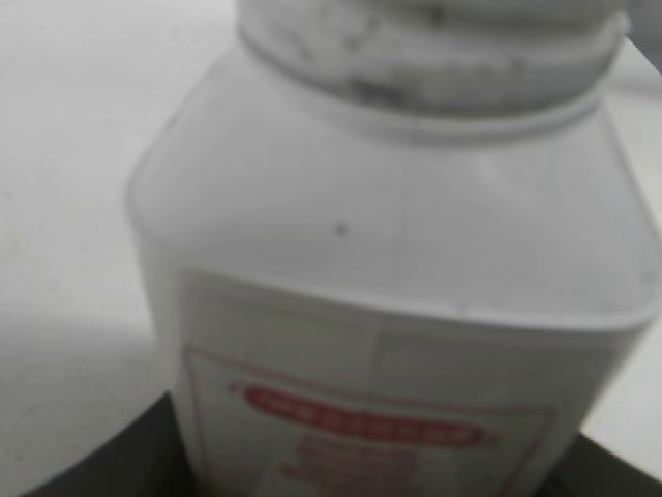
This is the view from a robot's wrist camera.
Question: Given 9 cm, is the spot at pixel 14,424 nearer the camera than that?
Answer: No.

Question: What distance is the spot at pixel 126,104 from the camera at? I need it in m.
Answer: 0.244 m.

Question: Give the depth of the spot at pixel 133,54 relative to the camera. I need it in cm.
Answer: 28.5 cm.

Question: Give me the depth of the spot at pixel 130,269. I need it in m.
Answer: 0.165 m.

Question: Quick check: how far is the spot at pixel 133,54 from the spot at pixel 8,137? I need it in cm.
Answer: 9.7 cm.

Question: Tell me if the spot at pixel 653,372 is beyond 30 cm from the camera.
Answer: No.

